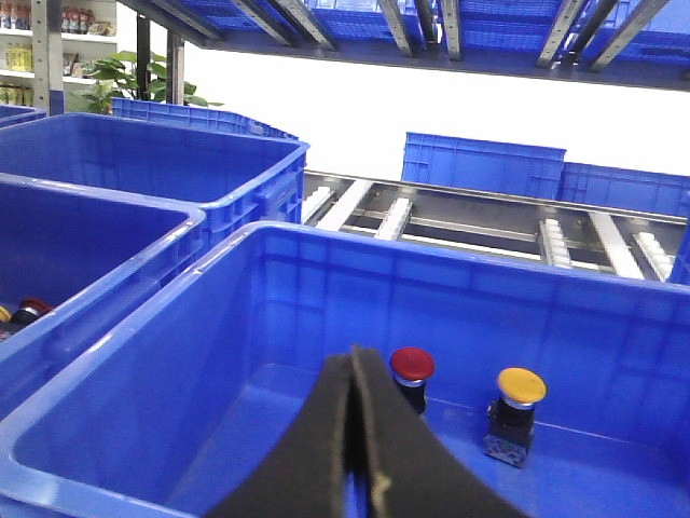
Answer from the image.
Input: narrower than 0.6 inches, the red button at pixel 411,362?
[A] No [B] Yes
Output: A
